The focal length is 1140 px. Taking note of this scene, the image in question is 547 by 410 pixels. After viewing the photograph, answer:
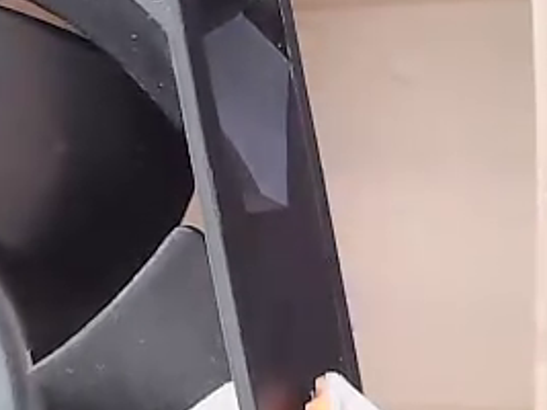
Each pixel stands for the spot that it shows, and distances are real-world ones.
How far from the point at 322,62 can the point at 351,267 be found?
61mm

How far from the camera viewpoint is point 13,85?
0.156 metres

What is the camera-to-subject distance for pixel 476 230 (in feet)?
1.026

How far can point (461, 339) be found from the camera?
0.311 meters

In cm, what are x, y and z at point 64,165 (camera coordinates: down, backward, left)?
(-0.6, -16.1, 3.0)

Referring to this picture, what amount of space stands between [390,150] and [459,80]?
0.029 m

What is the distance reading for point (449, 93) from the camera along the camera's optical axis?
1.047 feet

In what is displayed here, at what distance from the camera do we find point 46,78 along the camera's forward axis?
0.519 ft

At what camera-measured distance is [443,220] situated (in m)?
0.317

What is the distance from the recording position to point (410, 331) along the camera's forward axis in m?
0.317

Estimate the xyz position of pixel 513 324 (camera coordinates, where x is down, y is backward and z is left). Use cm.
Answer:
(3.3, -30.6, -6.6)

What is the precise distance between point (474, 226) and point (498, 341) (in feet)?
0.108

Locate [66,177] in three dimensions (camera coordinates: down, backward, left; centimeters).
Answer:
(-0.4, -16.1, 3.0)

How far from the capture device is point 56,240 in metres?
0.161

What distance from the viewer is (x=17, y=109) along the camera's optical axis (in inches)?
6.16
